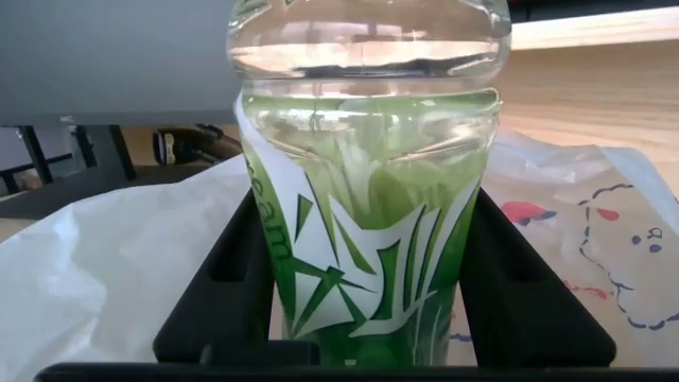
How far is point (588, 129) from where the picture was taken? Give it in mm. Roughly is fine. Answer in a sentence.
Seen from the camera, point (588, 129) lies at a depth of 336 mm.
Is point (591, 118) nearer than 700 mm to the camera or not? Reply YES or NO.
YES
What's the range from the camera to point (22, 19)? Give it in mm. Roughly is fine. Answer in a sentence.
The depth of point (22, 19) is 443 mm.
